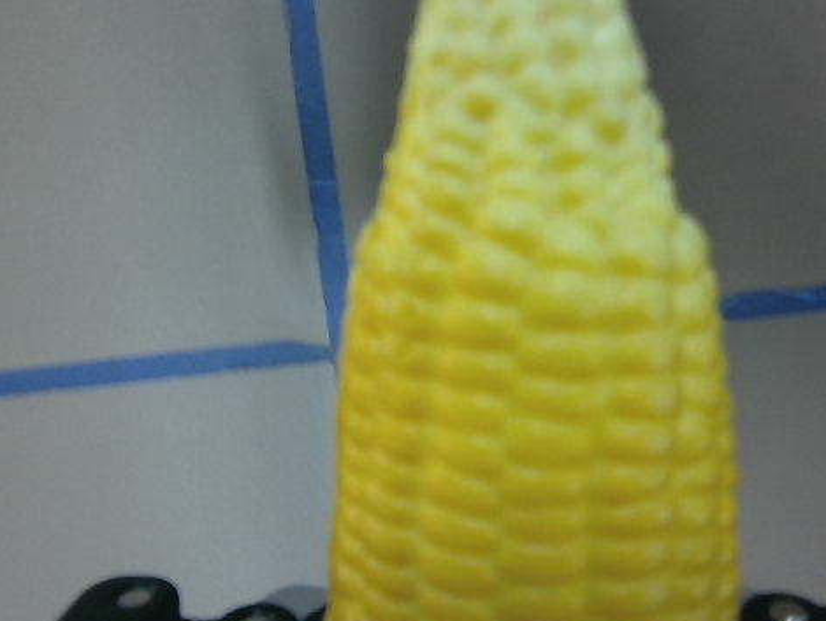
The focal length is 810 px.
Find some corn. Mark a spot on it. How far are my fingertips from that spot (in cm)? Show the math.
Where the fingertips would meet: pixel (488, 535), depth ≈ 16.0 cm
Corn: pixel (535, 511), depth ≈ 9.8 cm
Ahead = object depth - fingertip depth = 9.8 - 16.0 = -6.2 cm
Right of the fingertips ≈ 0.1 cm
Down from the fingertips ≈ -2.5 cm
Total distance = sqrt(ahead^2 + right^2 + down^2) = sqrt((-6.2)^2 + 0.1^2 + (-2.5)^2) = 6.7 cm
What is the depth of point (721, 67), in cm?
27.0
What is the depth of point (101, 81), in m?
0.27
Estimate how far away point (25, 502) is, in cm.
29.6
